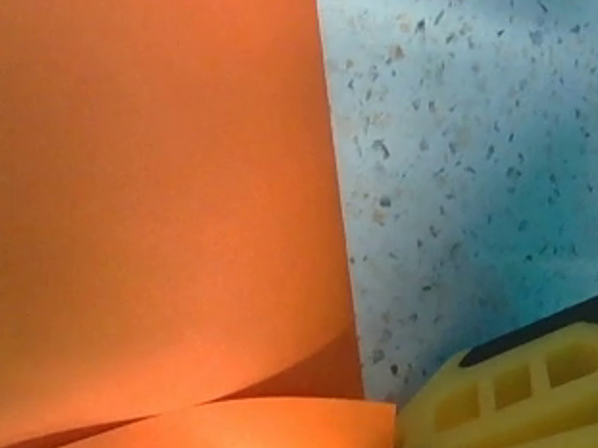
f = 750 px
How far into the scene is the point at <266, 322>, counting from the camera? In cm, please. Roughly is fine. 14 cm.
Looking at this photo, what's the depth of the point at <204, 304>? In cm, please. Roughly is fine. 13 cm.
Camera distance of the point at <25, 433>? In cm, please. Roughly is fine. 12 cm.
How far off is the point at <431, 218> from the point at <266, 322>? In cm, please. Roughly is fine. 5 cm.
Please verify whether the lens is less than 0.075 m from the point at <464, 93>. Nope.
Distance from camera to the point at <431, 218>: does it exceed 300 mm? Nope.
